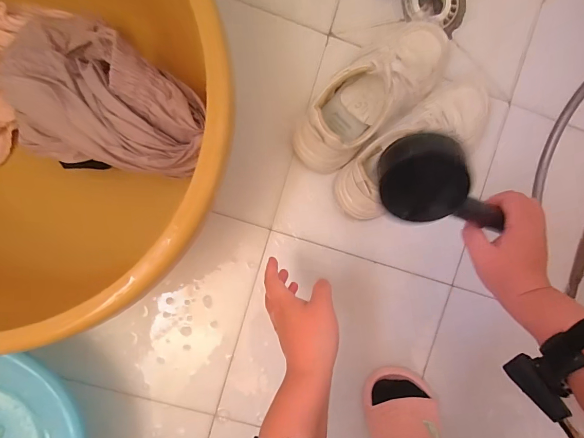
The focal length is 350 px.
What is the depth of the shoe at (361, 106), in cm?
47.9
